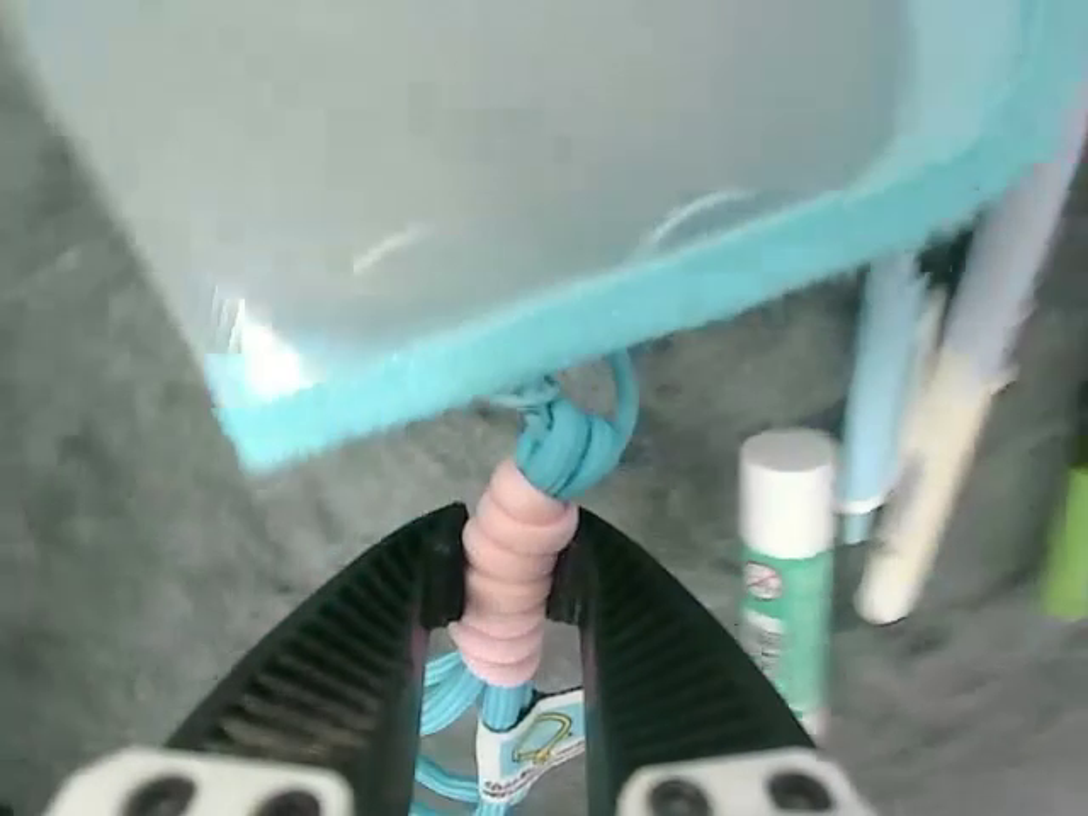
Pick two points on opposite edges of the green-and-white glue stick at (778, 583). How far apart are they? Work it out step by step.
True span ≈ 2.2 cm
Edge pixels: (743, 583), (832, 583)
Span in pixels = 832 − 743 = 89 px
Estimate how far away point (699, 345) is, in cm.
16.2
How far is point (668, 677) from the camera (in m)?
0.094
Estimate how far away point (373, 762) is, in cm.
8.0
